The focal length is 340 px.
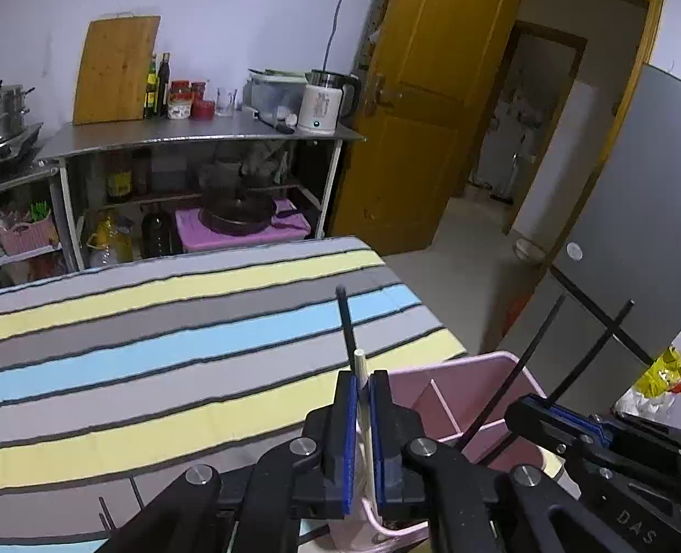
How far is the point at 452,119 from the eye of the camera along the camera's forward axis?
1.561 metres

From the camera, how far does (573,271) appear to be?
878 millimetres

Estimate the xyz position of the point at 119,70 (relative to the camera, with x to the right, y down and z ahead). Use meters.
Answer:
(-0.866, -0.801, 0.899)

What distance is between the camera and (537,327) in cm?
102.0

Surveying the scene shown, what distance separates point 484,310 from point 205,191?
1555mm

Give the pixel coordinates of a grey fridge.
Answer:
(669, 238)

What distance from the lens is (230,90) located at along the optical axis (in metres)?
1.205

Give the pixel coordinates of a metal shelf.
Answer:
(194, 141)

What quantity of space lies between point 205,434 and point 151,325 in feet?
0.523

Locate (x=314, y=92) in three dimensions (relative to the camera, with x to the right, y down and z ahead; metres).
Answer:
(-0.100, -0.652, 1.062)

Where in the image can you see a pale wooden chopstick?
(360,364)

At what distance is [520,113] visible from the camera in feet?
10.041

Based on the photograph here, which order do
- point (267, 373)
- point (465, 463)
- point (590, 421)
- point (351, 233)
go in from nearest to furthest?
1. point (465, 463)
2. point (590, 421)
3. point (267, 373)
4. point (351, 233)

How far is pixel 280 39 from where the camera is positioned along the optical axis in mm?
1217

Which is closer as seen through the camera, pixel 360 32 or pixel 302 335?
pixel 302 335

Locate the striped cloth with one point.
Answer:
[150,348]

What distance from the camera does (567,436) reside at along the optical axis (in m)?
0.119

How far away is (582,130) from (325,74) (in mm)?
2215

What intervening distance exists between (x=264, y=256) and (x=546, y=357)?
101.0 centimetres

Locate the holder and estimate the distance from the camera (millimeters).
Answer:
(478, 380), 242 millimeters

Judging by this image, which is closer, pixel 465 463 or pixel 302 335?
pixel 465 463

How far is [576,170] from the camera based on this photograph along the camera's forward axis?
2118 millimetres
